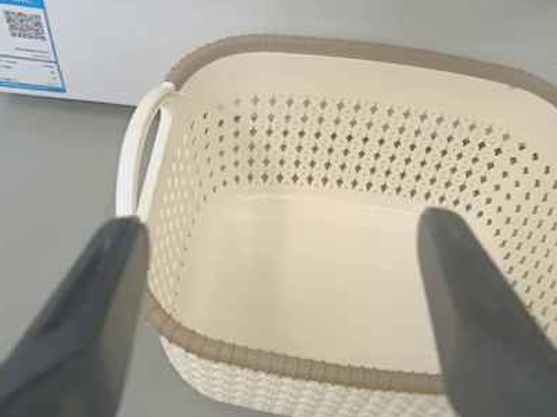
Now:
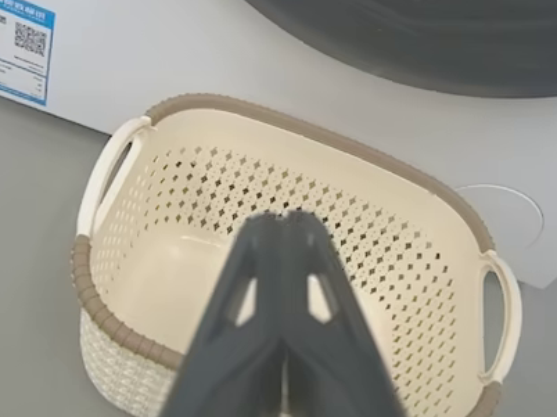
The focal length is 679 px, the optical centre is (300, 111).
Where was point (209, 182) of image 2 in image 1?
[260, 133]
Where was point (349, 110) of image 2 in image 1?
[396, 15]
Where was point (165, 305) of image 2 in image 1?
[244, 274]
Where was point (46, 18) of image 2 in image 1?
out of view
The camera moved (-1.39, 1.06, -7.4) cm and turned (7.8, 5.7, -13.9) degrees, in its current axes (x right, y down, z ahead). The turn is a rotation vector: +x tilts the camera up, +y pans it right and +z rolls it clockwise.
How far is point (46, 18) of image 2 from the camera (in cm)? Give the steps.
Same point in image 1: out of view, so can't triangulate
Depth by eye ≈ 51.1 cm
